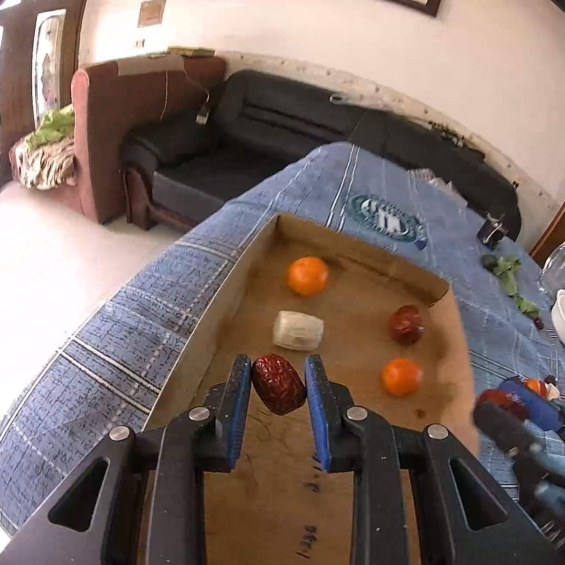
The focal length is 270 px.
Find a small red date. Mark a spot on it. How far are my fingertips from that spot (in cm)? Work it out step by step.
Where the fingertips would meet: at (277, 362), depth ≈ 13.1 cm
Small red date: at (278, 385), depth ≈ 10.9 cm
Ahead = object depth - fingertip depth = 10.9 - 13.1 = -2.2 cm
Right of the fingertips ≈ 0.0 cm
Down from the fingertips ≈ 0.5 cm
Distance = sqrt(ahead^2 + right^2 + down^2) = sqrt((-2.2)^2 + 0.0^2 + 0.5^2) = 2.3 cm
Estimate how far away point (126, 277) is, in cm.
110.1
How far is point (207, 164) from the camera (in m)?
1.139
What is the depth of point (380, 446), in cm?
6.2
